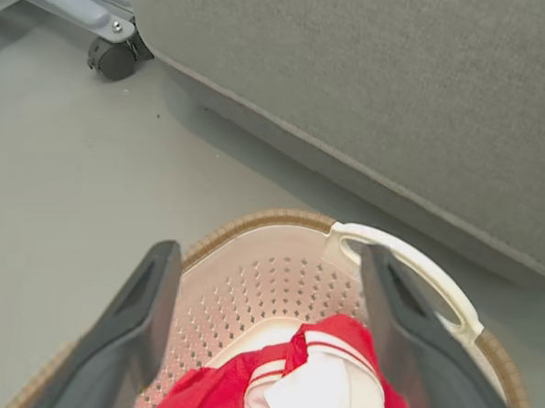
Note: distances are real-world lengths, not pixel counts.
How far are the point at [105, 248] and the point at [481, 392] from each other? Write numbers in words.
four hundred sixty-three millimetres
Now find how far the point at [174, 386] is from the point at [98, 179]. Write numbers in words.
two hundred eighty-three millimetres
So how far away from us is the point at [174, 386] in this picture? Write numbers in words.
three hundred fifty-nine millimetres
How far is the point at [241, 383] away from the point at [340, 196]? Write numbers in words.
two hundred forty-eight millimetres
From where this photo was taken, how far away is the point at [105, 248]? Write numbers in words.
four hundred eighty millimetres
